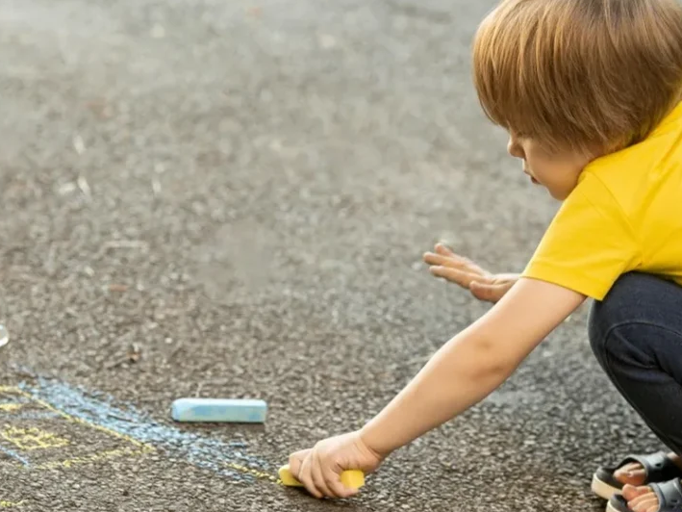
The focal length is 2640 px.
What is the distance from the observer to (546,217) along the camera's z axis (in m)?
7.16

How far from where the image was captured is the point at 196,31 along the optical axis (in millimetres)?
9378

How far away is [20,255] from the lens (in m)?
6.13

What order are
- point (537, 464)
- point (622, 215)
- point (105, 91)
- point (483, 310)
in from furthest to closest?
point (105, 91) > point (483, 310) > point (537, 464) > point (622, 215)

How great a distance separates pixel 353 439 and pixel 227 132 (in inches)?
139

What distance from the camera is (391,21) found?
9945 mm

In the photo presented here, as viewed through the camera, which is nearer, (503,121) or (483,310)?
(503,121)

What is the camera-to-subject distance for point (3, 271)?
5956 millimetres

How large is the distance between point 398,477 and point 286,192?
252 centimetres

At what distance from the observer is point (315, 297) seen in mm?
6072

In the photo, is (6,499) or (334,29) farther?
(334,29)

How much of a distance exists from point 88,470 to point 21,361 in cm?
77

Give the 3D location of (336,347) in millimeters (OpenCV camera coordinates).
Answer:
(-10, 196, 5632)

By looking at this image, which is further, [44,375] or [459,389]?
[44,375]

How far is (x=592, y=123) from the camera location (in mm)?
4039

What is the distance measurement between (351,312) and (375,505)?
154 cm

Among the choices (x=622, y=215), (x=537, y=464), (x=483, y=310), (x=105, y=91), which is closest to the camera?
(x=622, y=215)

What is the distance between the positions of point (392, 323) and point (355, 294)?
0.26 meters

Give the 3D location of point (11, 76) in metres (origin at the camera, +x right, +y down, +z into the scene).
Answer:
(-1.03, -0.56, 8.25)

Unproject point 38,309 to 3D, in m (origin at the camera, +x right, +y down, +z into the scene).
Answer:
(-0.65, 0.11, 5.65)

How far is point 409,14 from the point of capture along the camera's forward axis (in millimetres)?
10115

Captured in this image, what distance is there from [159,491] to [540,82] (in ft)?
3.18

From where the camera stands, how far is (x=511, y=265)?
6.59m
